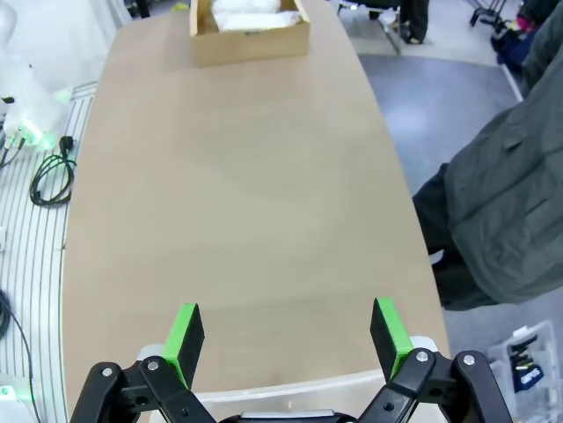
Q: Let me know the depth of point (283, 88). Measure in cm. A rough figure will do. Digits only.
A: 60
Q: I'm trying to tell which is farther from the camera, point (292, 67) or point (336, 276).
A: point (292, 67)
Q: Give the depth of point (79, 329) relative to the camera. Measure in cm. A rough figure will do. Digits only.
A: 41
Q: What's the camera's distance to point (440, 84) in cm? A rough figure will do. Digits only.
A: 189
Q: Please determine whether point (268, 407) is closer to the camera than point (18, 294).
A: yes
